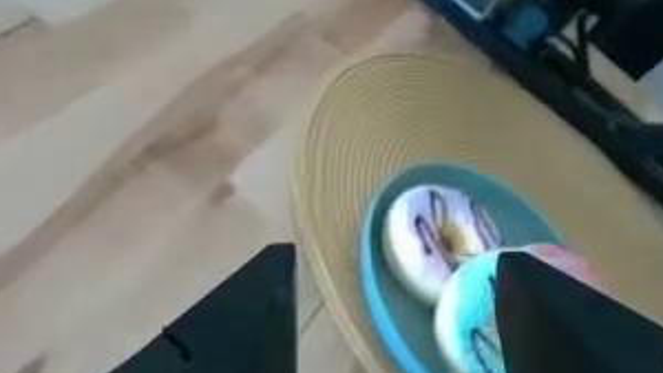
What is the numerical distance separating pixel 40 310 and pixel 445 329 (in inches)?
8.00

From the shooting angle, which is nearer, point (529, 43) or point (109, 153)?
point (109, 153)

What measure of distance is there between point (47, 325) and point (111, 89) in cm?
14.9

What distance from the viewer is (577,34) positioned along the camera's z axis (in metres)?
0.69

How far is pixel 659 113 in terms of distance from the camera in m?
0.73

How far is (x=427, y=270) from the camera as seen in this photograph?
0.41 m

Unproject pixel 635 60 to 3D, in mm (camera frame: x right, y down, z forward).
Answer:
(321, -133, 744)

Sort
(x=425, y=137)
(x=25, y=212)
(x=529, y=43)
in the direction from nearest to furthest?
(x=25, y=212) → (x=425, y=137) → (x=529, y=43)

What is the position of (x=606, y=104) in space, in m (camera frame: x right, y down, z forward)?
(0.263, -0.078, 0.675)

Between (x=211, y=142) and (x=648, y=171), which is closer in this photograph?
(x=211, y=142)

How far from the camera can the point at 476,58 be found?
2.073ft

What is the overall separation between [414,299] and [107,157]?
190 mm

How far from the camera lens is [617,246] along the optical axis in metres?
0.57

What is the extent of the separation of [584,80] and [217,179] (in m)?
0.41

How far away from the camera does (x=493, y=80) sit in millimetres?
623

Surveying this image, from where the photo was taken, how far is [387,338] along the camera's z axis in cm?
38.9

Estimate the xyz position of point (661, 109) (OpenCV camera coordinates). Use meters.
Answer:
(0.347, -0.081, 0.740)

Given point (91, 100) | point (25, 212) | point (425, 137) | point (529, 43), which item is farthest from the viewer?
point (529, 43)

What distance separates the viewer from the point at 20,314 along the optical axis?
31.4 centimetres

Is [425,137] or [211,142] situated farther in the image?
[425,137]

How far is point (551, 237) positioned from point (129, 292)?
304 millimetres

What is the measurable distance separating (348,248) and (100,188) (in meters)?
0.14

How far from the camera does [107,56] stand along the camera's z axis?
422mm
